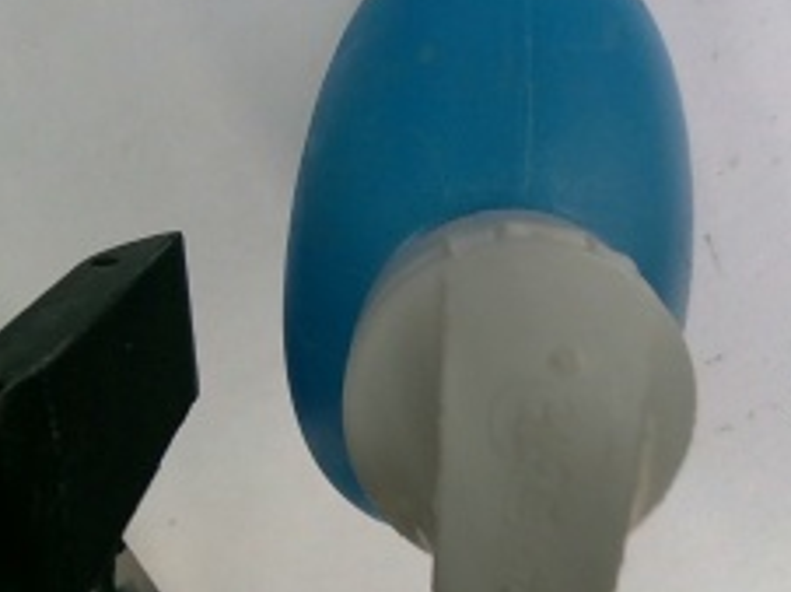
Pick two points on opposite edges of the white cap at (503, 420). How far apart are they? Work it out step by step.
Physical size ≈ 2.9 cm
Opposite edges: (434, 561), (595, 238)
Size in pixels = √((595 - 434)² + (561 - 238)²) = 361 px
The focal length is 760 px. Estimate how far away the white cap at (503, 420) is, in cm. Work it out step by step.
Distance from the camera = focal length × physical size / size in pixels = 760 × 2.9 / 361 = 6.1 cm
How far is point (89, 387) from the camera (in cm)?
7.6
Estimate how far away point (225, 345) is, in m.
0.265
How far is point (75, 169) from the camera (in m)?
0.251
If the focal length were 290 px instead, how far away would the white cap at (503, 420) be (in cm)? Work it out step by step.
Distance from the camera = focal length × physical size / size in pixels = 290 × 2.9 / 361 = 2.3 cm
